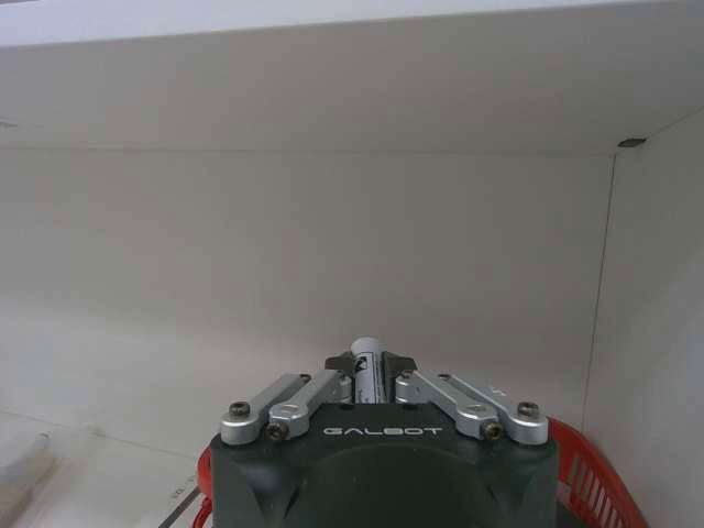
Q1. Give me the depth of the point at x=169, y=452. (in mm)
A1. 466 millimetres

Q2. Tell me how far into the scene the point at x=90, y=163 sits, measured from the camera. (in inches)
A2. 18.3 inches

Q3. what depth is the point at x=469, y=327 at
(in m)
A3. 0.364 metres

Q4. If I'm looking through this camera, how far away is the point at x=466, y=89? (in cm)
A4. 19.5 centimetres

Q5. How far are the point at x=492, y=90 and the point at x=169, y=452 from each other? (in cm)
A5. 47.0 centimetres

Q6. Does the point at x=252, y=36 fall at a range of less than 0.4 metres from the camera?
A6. Yes

